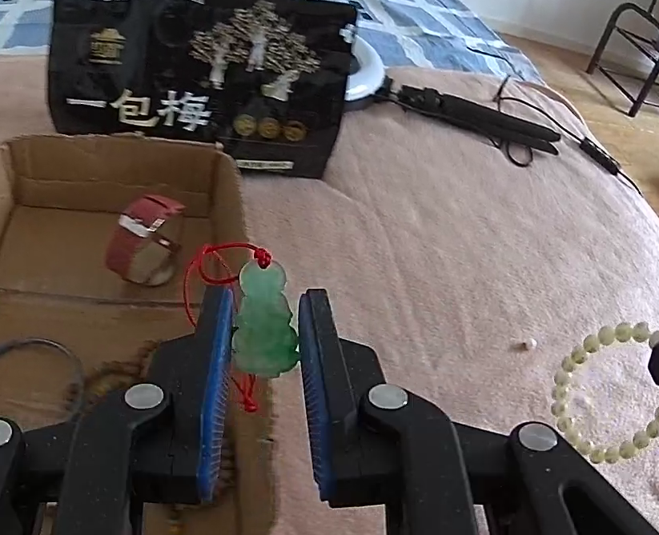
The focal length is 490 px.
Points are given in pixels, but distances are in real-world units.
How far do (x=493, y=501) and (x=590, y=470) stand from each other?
0.017 m

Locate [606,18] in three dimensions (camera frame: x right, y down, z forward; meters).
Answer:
(1.356, -1.075, 1.845)

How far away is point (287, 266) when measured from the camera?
35.0 centimetres

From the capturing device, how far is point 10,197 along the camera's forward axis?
294 mm

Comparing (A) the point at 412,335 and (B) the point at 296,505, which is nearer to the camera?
(B) the point at 296,505

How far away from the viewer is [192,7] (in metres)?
0.307

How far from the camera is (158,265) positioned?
30.3 centimetres

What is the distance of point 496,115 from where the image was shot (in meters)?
0.532

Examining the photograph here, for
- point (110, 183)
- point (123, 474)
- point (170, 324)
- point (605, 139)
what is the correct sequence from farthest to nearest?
point (605, 139)
point (110, 183)
point (170, 324)
point (123, 474)

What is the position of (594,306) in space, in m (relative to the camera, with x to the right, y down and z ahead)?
(0.241, 0.045, 0.404)

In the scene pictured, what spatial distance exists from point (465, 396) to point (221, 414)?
0.262m

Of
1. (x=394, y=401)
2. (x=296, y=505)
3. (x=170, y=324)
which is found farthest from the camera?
(x=170, y=324)

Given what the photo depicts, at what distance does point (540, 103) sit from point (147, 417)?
0.704 m

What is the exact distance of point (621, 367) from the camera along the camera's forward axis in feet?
1.200

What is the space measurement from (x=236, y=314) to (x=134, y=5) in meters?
0.288

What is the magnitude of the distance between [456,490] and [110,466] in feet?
0.165

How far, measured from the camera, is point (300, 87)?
0.358 metres

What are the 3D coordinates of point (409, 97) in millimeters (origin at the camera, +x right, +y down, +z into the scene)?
(92, -185, 520)

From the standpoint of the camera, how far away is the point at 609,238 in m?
0.477

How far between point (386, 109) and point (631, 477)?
438mm

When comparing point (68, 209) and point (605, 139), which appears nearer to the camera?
point (68, 209)

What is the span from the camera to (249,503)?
8.53 inches
